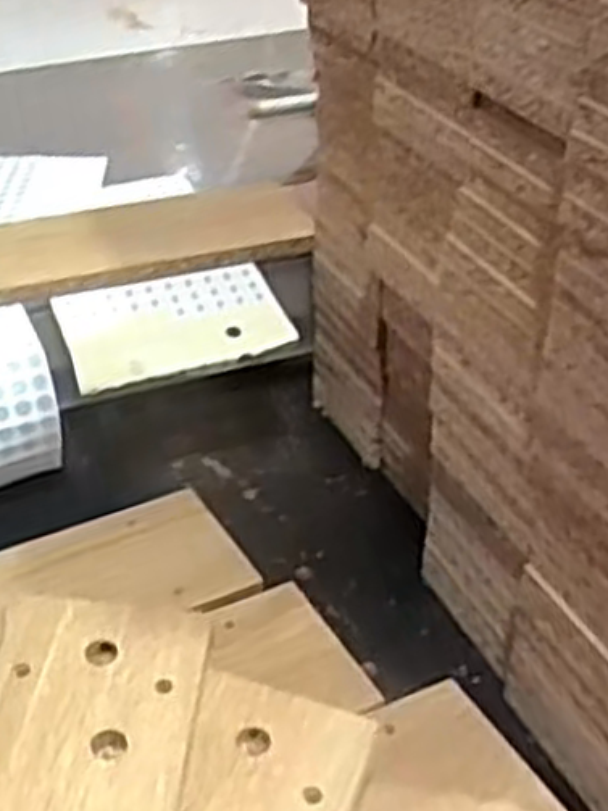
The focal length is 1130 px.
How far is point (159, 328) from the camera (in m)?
0.695
